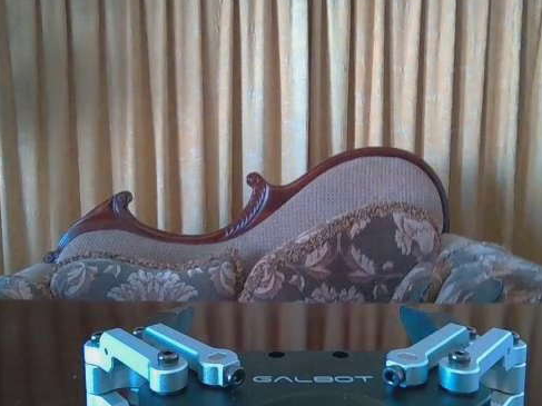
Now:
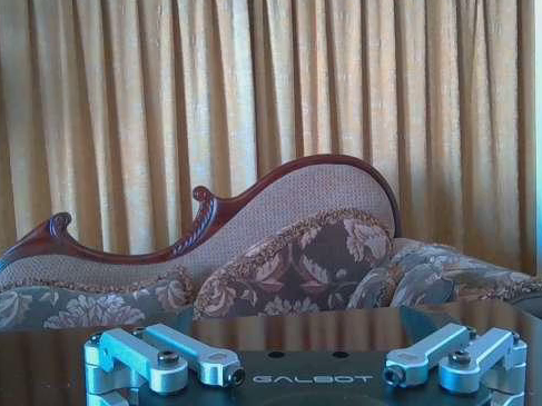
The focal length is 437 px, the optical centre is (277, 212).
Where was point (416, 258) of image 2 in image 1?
[465, 255]
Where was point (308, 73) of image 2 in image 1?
[364, 64]
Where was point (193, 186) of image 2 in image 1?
[246, 172]
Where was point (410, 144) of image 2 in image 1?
[463, 138]
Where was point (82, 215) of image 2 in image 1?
[141, 194]
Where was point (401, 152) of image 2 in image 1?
[453, 147]
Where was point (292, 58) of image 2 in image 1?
[348, 48]
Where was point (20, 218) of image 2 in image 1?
[84, 193]
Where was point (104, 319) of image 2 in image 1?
[161, 294]
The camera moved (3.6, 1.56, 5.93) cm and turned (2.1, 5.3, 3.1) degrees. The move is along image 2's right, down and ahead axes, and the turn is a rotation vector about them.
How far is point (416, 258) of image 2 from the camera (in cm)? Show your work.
Same point in image 1: (465, 255)
Lens distortion: small
Corrected for the turn = (465, 255) rotated by (-2.1, -5.3, -3.1) degrees = (422, 261)
Shift in x = 422 - 416 = 6 px, too small to triangulate
Depth by eye: about 143.0 cm
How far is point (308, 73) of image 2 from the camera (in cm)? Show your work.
Same point in image 1: (364, 64)
Lens distortion: small
Corrected for the turn = (364, 64) rotated by (-2.1, -5.3, -3.1) degrees = (314, 80)
Shift in y = 80 - 73 = 7 px, too small to triangulate
Depth by eye: about 232.1 cm
